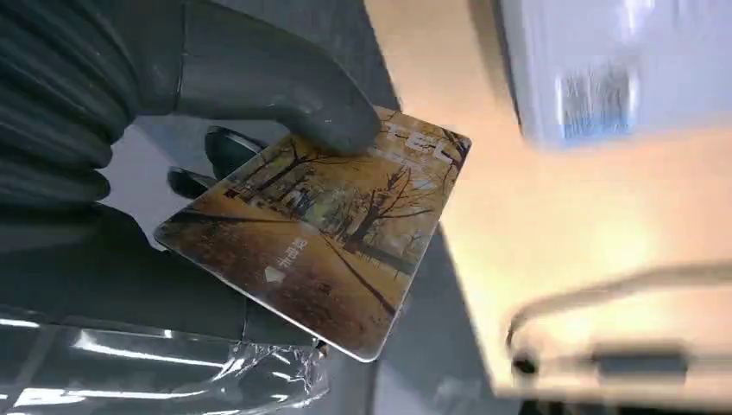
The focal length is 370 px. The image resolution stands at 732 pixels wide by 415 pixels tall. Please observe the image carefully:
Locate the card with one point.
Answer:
[328,234]

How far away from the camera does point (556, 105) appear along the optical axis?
158mm

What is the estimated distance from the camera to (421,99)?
19.2 centimetres

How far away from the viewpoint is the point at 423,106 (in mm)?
194
